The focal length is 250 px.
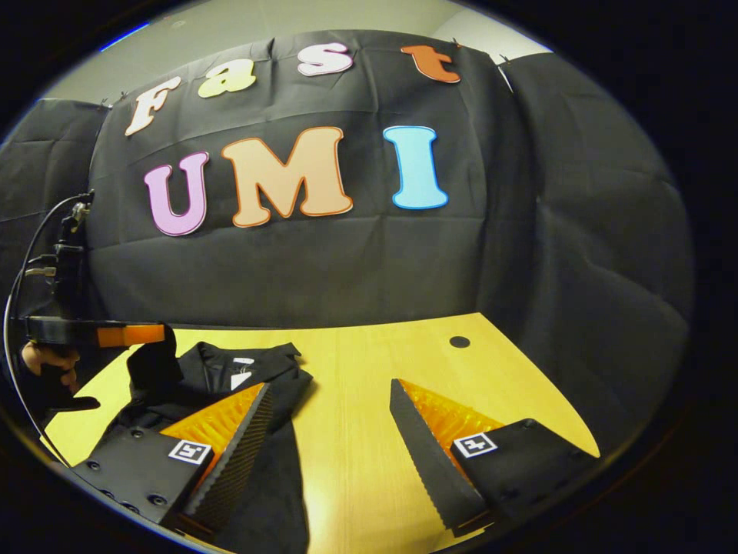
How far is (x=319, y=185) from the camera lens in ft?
2.16

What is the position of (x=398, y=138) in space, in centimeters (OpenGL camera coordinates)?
(10.5, 45.3, -63.6)

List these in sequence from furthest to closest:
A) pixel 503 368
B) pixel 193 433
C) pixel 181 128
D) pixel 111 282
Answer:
pixel 111 282 > pixel 181 128 > pixel 503 368 > pixel 193 433

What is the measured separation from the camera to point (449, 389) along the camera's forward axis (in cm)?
39.2

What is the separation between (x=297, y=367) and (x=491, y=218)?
72.3 centimetres

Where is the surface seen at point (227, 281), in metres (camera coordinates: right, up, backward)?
(-0.444, -0.006, -0.713)

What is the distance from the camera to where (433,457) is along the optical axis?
6.9 centimetres

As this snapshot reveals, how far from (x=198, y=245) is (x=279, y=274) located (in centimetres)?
29.7

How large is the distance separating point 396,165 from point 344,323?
1.838ft

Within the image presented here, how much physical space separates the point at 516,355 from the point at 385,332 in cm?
33.8

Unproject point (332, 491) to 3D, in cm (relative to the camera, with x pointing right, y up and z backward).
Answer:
(-2.6, -28.5, -19.3)

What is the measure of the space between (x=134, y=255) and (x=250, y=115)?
69.8 centimetres

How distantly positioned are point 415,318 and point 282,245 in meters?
0.48

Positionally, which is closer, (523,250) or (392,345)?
(392,345)

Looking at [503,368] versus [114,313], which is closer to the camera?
[503,368]

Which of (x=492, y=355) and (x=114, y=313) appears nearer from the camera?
(x=492, y=355)

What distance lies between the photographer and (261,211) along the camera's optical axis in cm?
66.6

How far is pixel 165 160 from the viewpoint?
1.853 feet

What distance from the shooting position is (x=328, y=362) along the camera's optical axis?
493mm

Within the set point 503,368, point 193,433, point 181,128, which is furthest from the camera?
point 181,128

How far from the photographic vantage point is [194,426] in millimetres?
71

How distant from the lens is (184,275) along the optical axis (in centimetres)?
69.1

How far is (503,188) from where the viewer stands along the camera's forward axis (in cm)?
70.4
